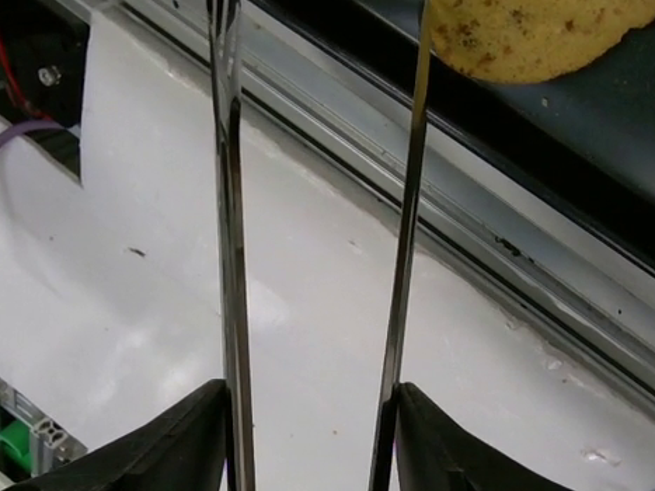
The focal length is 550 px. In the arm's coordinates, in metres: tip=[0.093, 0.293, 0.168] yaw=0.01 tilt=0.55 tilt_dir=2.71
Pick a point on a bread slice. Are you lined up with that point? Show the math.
Bread slice: pixel (544, 24)
Going straight down, the gripper lands at: (480, 193)
Offset right in the image ≈ 0.019 m
Offset up in the image ≈ 0.075 m
Image right, in the arm's axes = (cos(yaw), sin(yaw)) = (cos(0.01), sin(0.01)) = (1.000, 0.010)
Image up, in the arm's axes = (-sin(yaw), cos(yaw)) = (-0.010, 1.000)
Move = offset right * image right + offset up * image up = 0.019 * (1.000, 0.010) + 0.075 * (-0.010, 1.000) = (0.018, 0.075) m
New position = tip + move = (0.093, 0.293) + (0.018, 0.075) = (0.111, 0.368) m
Distance to move = sqrt(0.018^2 + 0.075^2) = 0.077 m
Lined up (within 0.02 m)? 0.077 >= 0.02, so no
